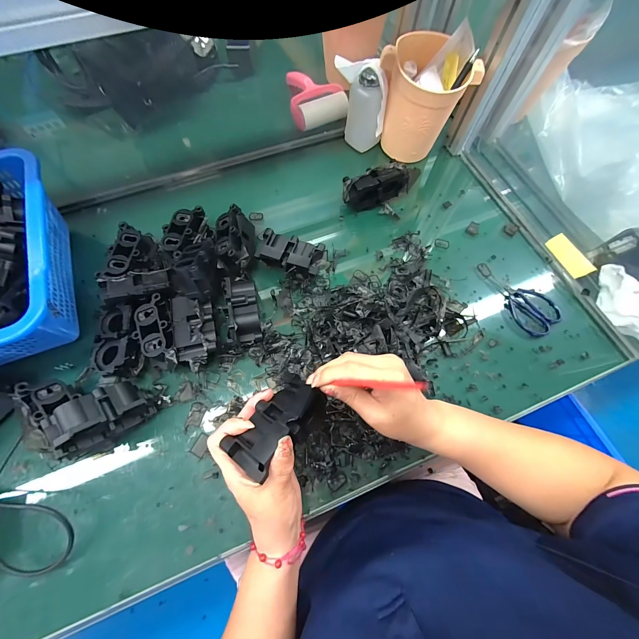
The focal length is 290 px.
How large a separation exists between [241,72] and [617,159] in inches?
30.30

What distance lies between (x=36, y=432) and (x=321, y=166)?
2.324 feet

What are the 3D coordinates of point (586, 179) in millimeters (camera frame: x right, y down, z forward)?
(456, -238, 488)

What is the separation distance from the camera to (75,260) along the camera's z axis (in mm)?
471

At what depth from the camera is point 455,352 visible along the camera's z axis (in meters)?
0.427

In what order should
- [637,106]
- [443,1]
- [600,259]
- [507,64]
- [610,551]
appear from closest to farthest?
[610,551]
[507,64]
[600,259]
[443,1]
[637,106]

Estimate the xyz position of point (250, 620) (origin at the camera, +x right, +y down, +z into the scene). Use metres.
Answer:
(-0.059, 0.260, 0.247)

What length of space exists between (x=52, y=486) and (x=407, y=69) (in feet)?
5.259

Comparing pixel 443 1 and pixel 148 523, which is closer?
pixel 148 523

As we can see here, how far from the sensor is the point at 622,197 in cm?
49.6

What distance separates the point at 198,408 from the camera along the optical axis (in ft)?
1.277

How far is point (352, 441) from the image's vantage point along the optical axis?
374mm

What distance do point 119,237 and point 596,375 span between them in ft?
2.456

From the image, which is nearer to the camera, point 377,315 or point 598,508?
point 598,508

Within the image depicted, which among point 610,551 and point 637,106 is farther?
point 637,106

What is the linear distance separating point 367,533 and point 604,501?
22.4cm

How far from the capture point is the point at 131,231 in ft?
1.463

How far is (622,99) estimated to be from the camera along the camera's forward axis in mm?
693

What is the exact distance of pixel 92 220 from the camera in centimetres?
51.5

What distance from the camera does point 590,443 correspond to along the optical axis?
0.819 meters

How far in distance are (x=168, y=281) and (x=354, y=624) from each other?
42.3 cm

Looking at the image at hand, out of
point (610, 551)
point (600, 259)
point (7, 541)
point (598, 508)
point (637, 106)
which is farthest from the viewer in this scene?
point (637, 106)

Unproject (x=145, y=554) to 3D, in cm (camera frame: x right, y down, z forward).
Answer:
(-20.1, 27.3, 33.1)
